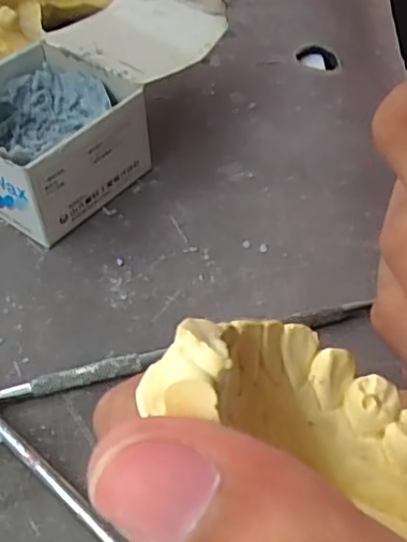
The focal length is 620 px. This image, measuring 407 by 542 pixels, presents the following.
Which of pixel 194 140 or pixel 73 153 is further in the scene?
pixel 194 140

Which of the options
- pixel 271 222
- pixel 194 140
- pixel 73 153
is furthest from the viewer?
pixel 194 140

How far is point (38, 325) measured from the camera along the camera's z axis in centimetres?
18.7

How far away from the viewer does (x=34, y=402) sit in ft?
0.556

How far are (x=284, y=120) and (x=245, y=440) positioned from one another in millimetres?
198

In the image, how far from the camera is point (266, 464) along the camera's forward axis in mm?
70

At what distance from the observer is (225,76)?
27.0cm

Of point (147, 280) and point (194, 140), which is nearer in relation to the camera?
point (147, 280)

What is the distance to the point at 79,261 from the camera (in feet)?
0.669

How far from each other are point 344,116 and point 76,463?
0.567ft

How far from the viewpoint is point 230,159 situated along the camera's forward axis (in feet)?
0.771

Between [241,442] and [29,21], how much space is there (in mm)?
254

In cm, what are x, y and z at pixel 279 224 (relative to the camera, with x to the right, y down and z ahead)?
(2.6, -1.6, 21.4)

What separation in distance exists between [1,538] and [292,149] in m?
0.167

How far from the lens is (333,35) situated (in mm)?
300

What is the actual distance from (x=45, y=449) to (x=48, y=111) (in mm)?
127

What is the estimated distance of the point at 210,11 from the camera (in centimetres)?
23.3

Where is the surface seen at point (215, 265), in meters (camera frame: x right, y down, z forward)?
(0.004, -0.002, 0.203)

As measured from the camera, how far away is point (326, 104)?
10.16 inches

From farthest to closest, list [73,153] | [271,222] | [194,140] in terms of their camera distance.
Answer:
[194,140]
[271,222]
[73,153]

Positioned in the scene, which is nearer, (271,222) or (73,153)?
(73,153)

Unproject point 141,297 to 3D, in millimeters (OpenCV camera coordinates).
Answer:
(-20, 8, 194)

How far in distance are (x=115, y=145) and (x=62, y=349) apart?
7.2 centimetres
